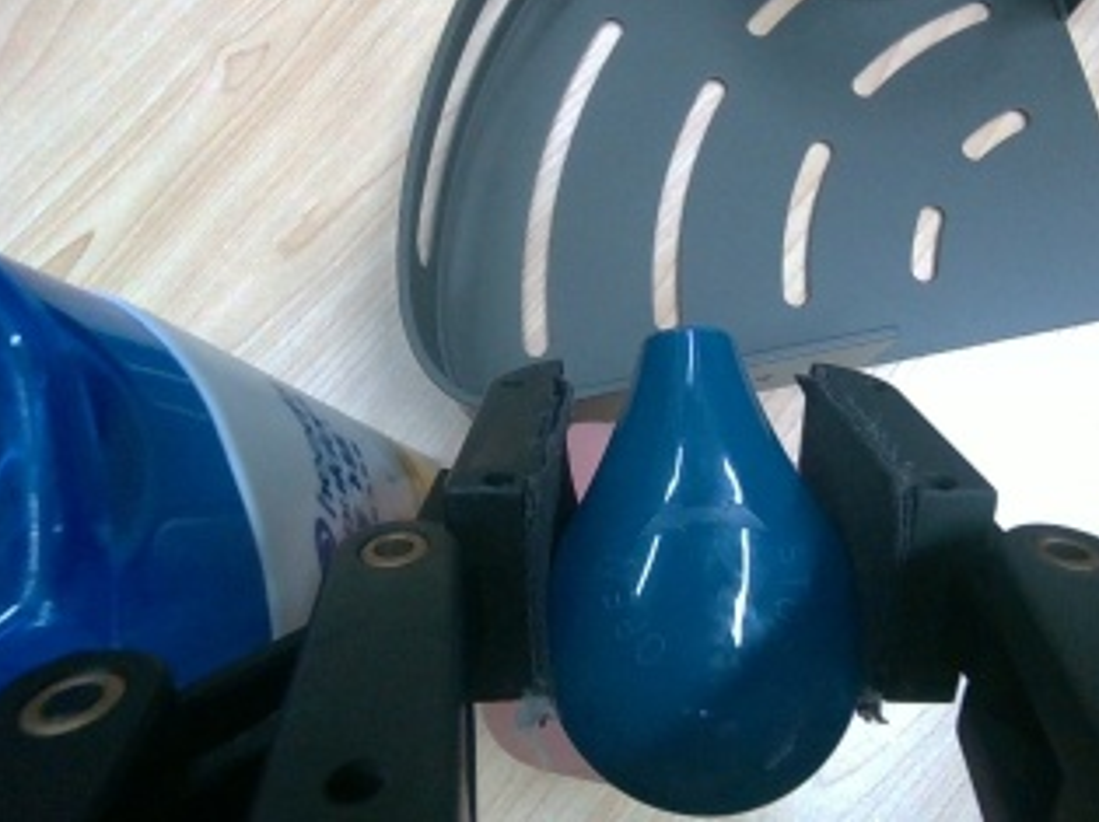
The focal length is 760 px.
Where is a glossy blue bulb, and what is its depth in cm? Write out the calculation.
Position in the image: (701, 585)
Endpoints: (554, 571), (848, 571)
Size in pixels = 848 - 554 = 294 px
True size: about 3.4 cm
Distance from the camera = focal length * true size / size in pixels = 760 * 3.4 / 294 = 8.8 cm
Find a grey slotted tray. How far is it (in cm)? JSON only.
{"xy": [1041, 253], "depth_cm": 23.7}
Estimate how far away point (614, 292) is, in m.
0.236
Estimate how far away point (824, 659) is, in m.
0.083
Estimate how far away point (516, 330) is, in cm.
23.4
